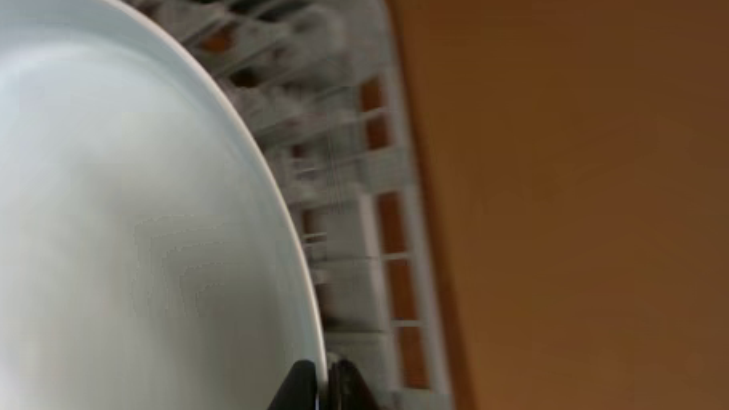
deeper of the spot at [374, 202] and the spot at [409, 58]: the spot at [409, 58]
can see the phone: no
the spot at [114, 409]–the spot at [263, 357] distance: 4.8 centimeters
pixel of the rack: [366, 212]
Euclidean the spot at [261, 119]–the plate near [55, 228]: 27.3 centimeters
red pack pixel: not in this picture
